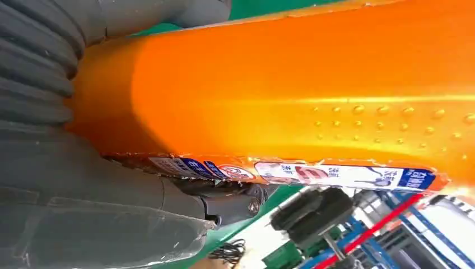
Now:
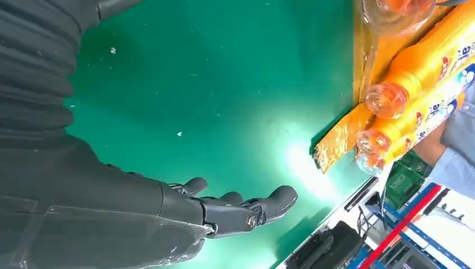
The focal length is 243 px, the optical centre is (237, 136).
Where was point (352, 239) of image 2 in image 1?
[342, 203]
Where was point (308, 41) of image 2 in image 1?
out of view
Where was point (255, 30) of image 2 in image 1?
out of view
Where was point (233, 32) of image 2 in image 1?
out of view
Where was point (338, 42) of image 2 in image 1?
out of view
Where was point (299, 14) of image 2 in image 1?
out of view
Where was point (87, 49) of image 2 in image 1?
out of view
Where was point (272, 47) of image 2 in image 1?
out of view
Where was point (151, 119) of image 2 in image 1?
out of view
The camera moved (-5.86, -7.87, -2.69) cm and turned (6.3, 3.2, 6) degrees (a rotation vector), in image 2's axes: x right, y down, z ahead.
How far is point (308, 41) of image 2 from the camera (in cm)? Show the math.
Match in image 1: out of view, so can't triangulate
Depth ≈ 27.1 cm
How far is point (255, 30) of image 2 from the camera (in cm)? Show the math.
Match in image 1: out of view, so can't triangulate
Depth ≈ 22.3 cm
